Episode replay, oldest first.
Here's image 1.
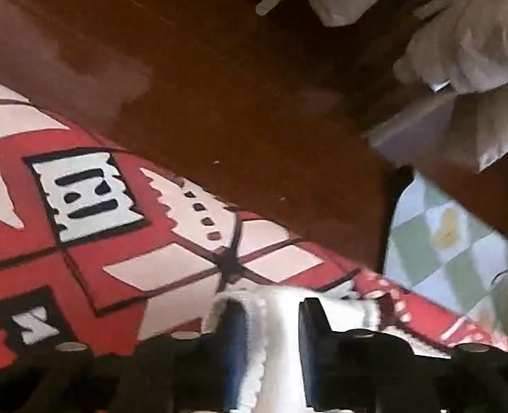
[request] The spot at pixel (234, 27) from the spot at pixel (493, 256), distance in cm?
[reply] 81.4
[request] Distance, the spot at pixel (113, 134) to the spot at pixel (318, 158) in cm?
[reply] 39.6
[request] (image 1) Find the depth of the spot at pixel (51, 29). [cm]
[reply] 77.3
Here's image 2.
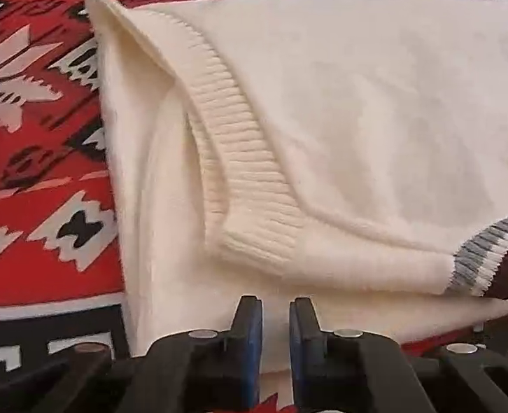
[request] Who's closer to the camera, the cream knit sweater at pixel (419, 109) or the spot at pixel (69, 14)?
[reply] cream knit sweater at pixel (419, 109)
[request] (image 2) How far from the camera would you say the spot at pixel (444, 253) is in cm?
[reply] 18.1
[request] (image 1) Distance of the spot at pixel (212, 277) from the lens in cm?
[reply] 20.8
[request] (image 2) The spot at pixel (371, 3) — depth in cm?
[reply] 28.9
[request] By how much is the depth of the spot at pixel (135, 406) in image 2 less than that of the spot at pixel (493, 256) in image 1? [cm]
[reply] 110.9
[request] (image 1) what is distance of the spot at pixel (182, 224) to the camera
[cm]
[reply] 20.6
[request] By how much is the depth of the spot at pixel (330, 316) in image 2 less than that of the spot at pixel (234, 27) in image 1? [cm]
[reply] 79.7
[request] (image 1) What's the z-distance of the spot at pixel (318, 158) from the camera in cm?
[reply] 98.6
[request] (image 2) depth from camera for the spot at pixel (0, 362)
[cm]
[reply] 15.7
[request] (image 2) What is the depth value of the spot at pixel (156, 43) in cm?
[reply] 23.2
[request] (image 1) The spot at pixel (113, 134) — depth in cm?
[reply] 78.3
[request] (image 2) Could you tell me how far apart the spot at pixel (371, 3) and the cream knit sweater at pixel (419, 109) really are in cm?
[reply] 9.6
